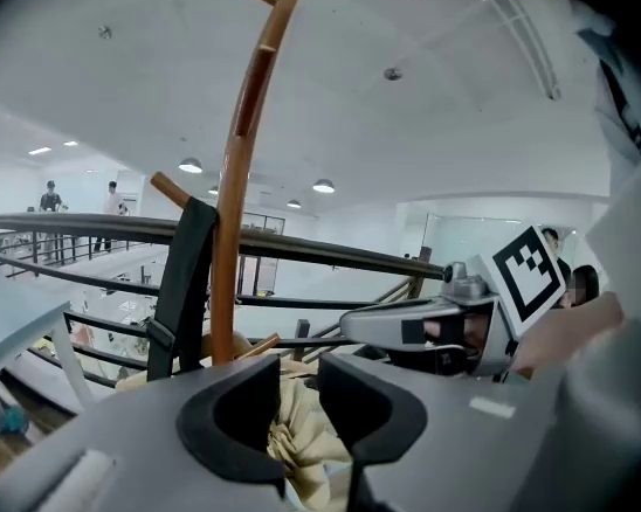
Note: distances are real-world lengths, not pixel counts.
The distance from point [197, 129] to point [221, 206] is 4262 millimetres.
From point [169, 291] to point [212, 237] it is 76 millimetres.
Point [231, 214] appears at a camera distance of 179 millimetres.
